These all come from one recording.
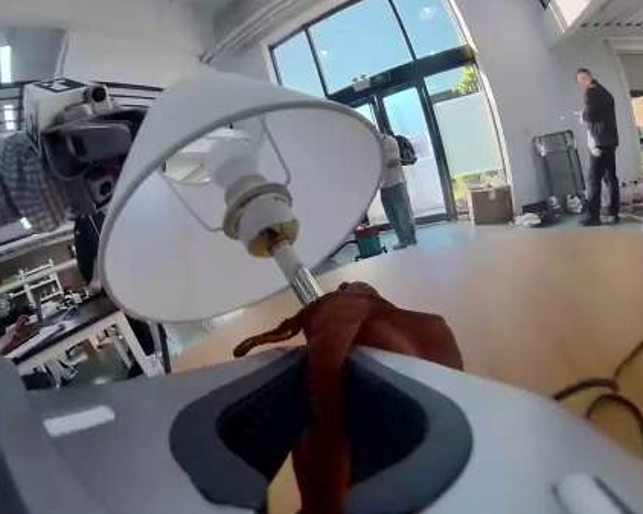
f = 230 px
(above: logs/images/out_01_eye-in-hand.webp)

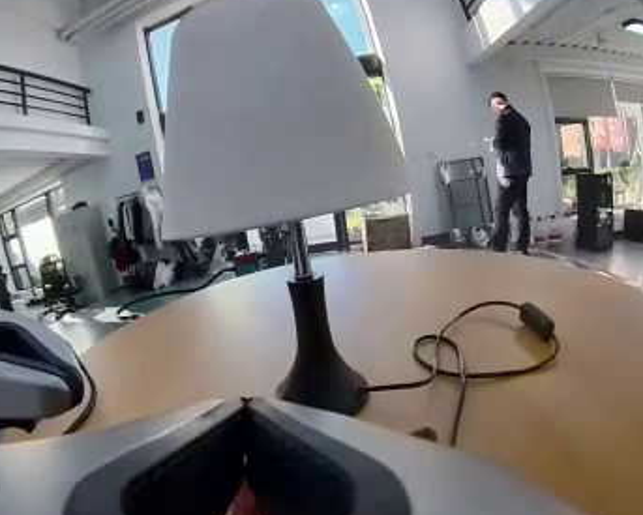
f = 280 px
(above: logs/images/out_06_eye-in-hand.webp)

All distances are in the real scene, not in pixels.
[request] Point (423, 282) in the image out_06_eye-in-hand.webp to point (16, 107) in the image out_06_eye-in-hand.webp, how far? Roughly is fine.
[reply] 16 ft
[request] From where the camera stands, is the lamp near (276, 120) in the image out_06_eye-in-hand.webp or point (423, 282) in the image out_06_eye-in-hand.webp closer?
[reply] the lamp near (276, 120) in the image out_06_eye-in-hand.webp
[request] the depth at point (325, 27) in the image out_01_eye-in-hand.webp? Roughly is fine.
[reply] 10 ft
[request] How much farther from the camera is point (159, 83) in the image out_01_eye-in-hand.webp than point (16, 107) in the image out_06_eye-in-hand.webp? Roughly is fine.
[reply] 3 ft
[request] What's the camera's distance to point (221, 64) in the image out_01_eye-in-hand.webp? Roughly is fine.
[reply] 13 ft
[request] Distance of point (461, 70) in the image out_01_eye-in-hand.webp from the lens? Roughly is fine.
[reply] 8 ft
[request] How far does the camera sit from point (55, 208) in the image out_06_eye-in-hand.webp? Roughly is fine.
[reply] 12 ft
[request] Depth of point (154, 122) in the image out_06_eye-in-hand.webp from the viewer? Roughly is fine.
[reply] 12 ft
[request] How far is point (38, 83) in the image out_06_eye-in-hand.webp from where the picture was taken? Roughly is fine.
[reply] 8 ft
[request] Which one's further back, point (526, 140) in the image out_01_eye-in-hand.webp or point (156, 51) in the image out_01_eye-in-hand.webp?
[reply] point (156, 51) in the image out_01_eye-in-hand.webp
